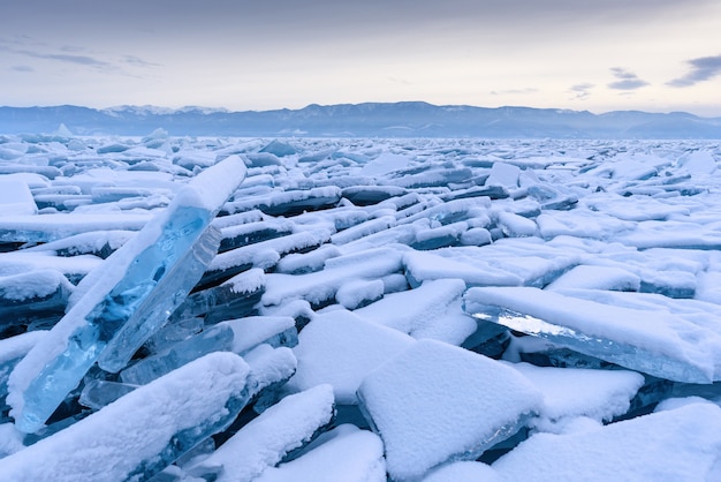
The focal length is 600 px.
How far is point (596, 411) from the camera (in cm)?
244.5
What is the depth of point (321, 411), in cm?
238.3
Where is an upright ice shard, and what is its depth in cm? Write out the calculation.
Pixel: (126, 296)
Edge pixels: (15, 419), (243, 165)
Span in pixels = sqrt((243 - 15)^2 + (419 - 165)^2) = 341 px
True span: about 125.0 cm
Distance from the camera = focal length * true span / span in pixels = 600 * 125.0 / 341 = 219.9 cm
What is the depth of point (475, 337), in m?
3.16
